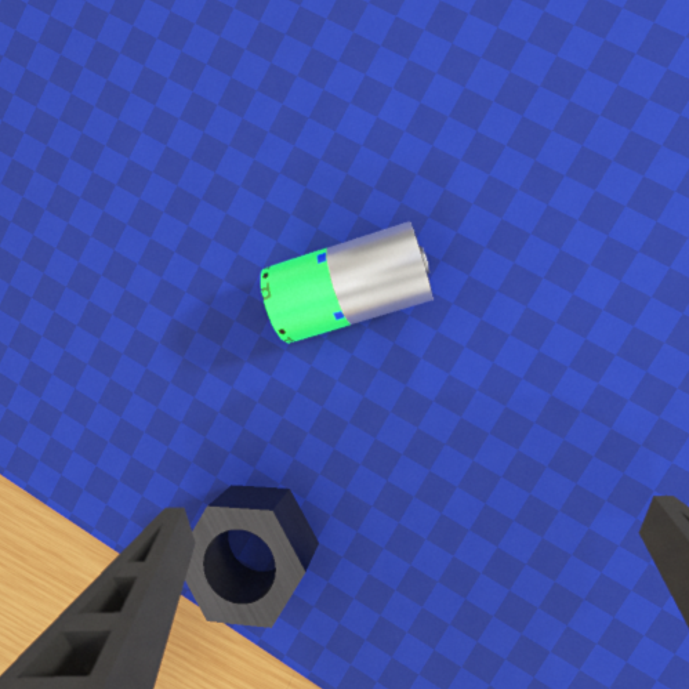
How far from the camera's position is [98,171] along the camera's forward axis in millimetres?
181

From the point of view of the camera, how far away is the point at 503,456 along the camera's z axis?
16.2 centimetres

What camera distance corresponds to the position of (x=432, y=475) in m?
0.167

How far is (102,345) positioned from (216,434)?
5.6 cm

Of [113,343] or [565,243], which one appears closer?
[565,243]

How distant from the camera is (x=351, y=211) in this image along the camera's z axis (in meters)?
0.166

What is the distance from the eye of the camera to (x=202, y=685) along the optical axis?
18.8 cm

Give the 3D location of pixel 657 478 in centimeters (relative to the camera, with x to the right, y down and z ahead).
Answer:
(10.3, 4.4, 15.4)

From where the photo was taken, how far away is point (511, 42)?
0.154 m

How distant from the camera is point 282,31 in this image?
0.167 m

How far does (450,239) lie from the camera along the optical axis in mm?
161

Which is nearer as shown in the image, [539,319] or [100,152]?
[539,319]

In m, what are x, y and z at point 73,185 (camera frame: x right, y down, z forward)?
(-0.103, -0.061, 0.183)

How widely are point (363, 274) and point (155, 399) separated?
0.097 metres

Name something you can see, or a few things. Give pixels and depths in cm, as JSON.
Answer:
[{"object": "nut", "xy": [235, 580], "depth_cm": 17.0}, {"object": "battery", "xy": [347, 283], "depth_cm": 14.2}]

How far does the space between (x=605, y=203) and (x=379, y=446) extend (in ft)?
0.366

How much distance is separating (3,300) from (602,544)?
238 mm
